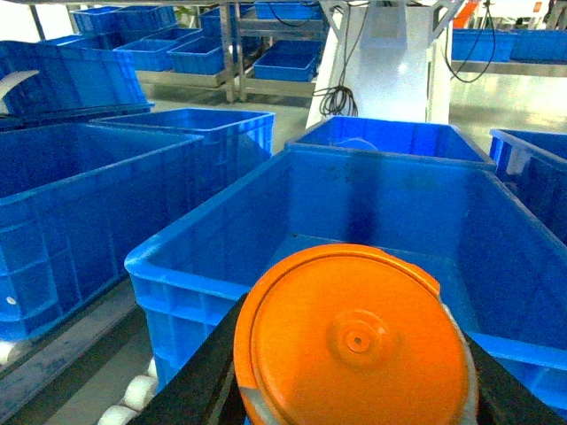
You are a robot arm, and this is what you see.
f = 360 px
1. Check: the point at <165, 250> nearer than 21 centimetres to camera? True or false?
false
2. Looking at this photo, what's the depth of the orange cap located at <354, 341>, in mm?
~64 millimetres
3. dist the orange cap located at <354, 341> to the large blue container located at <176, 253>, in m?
~0.255 metres
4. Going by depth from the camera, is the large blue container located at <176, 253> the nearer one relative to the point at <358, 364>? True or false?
false
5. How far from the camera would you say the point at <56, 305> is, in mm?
~416 millimetres
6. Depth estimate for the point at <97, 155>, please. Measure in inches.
~30.8 inches
